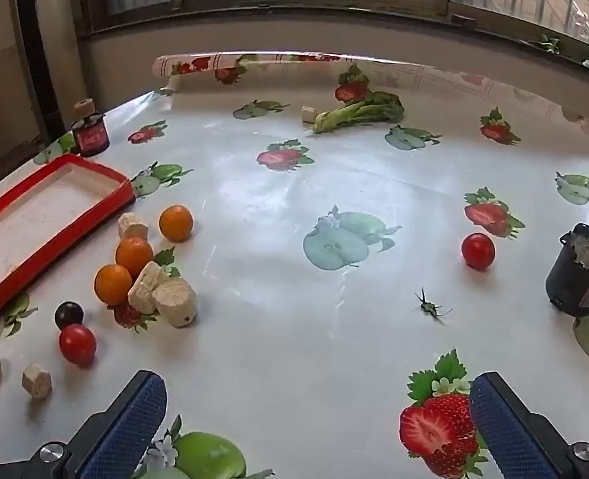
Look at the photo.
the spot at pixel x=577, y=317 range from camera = 25 centimeters
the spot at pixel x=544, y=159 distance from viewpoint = 48 centimeters
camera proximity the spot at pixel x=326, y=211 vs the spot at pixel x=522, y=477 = the spot at pixel x=522, y=477
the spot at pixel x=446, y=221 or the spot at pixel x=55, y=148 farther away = the spot at pixel x=55, y=148
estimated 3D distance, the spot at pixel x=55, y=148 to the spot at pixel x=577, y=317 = 77 centimeters
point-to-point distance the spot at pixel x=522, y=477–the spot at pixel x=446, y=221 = 33 centimeters
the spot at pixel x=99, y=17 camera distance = 171 centimeters
